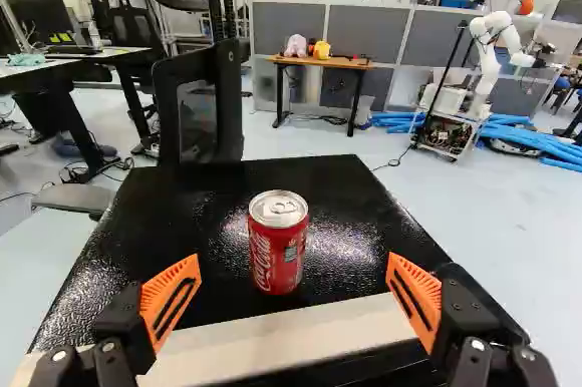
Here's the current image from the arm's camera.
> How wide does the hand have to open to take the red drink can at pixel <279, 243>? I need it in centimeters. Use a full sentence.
The true width of the red drink can at pixel <279, 243> is 5.3 cm.
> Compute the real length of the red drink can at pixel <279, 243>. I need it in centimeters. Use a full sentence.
The longest measurement of the red drink can at pixel <279, 243> is around 11.4 cm.
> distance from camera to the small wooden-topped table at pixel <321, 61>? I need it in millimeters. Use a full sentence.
Relative to the camera, the small wooden-topped table at pixel <321, 61> sits at a depth of 2389 mm.
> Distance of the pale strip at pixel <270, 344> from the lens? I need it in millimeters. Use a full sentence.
The distance between the lens and the pale strip at pixel <270, 344> is 225 mm.
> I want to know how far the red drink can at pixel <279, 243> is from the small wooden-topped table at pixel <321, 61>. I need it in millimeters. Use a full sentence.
The distance separating the red drink can at pixel <279, 243> and the small wooden-topped table at pixel <321, 61> is roughly 2660 mm.
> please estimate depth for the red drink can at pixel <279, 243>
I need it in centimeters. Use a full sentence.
The camera sees the red drink can at pixel <279, 243> at a depth of 21.3 cm.
